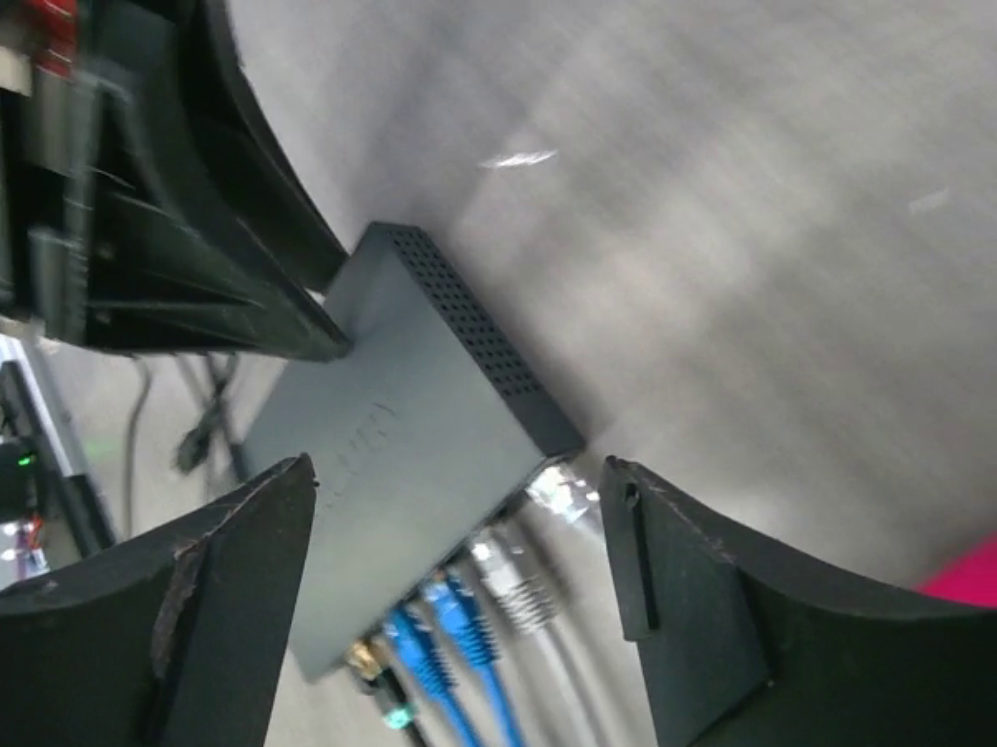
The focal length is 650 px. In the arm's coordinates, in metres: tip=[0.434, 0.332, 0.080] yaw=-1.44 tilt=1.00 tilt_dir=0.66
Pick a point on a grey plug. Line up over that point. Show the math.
Grey plug: at (517, 588)
Where the gripper would land: (542, 455)
Error right in the picture ≈ -0.015 m
Error up in the picture ≈ -0.044 m
Picture right, in the arm's axes = (cos(yaw), sin(yaw)) = (cos(-1.44), sin(-1.44)) = (0.130, -0.991)
Picture up, in the arm's axes = (-sin(yaw), cos(yaw)) = (0.991, 0.130)
Move = error right * picture right + error up * picture up = -0.015 * (0.130, -0.991) + (-0.044) * (0.991, 0.130) = (-0.046, 0.009) m
New position = tip + move = (0.434, 0.332) + (-0.046, 0.009) = (0.388, 0.341) m
Distance to move = sqrt((-0.046)^2 + 0.009^2) = 0.047 m
Lined up already (within 0.02 m)? 0.047 >= 0.02, so no
